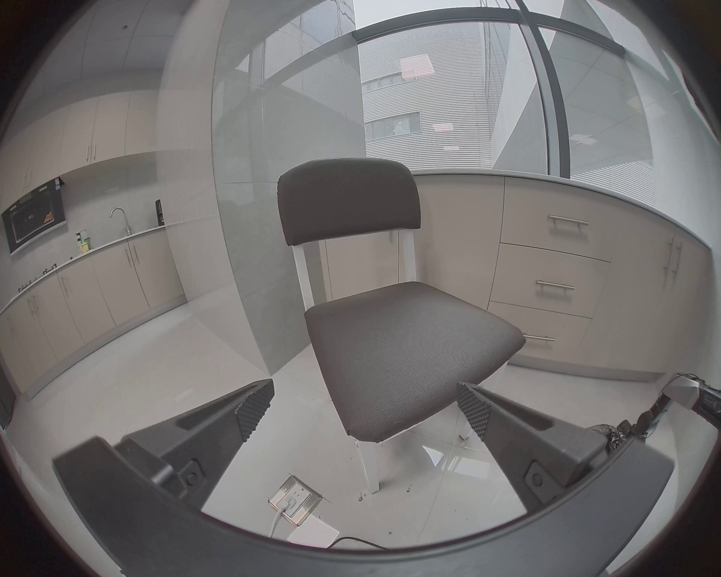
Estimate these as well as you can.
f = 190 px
Between the spot at pixel (378,374) and the spot at pixel (246,333), the one that lies farther from the camera is the spot at pixel (246,333).
From the viewpoint of this photo, the spot at pixel (432,444) is 499 mm away.
Looking at the spot at pixel (185,237) and the spot at pixel (409,156), the one further back is the spot at pixel (409,156).
Looking through the camera, the spot at pixel (277,290) is about 783 mm away.
Measured point to point, the spot at pixel (409,156) and the spot at pixel (277,290) are 1216 mm apart.
The estimated distance from the spot at pixel (378,374) to the spot at pixel (246,333) is 686 mm.
